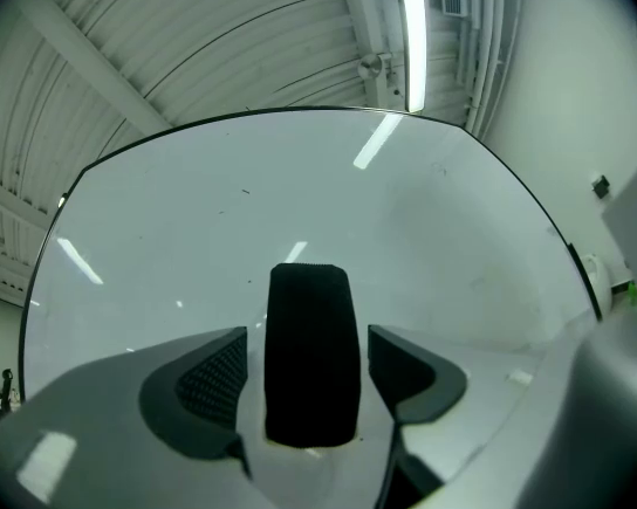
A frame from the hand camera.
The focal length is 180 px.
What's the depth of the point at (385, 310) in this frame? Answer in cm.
The point at (385, 310) sits about 12.4 cm away.
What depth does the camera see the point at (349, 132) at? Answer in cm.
The point at (349, 132) sits about 24.8 cm away.
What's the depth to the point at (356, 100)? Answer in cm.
I'd estimate 117.4 cm.
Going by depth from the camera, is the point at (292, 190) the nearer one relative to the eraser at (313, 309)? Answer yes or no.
No
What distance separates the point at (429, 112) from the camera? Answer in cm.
142.2 cm.
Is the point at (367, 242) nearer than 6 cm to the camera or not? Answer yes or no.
No
